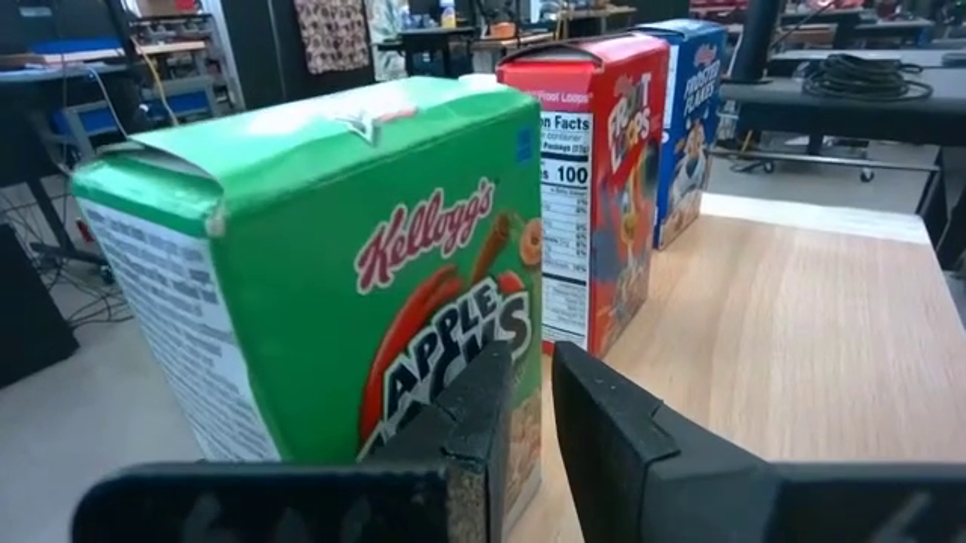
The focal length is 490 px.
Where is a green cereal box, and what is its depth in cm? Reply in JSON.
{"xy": [317, 225], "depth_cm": 6.3}
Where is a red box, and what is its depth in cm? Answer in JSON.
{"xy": [595, 80], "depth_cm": 15.3}
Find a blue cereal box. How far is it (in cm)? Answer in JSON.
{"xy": [696, 36], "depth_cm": 25.4}
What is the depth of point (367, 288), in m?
0.073
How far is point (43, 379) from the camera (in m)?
1.796
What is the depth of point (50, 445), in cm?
151.3
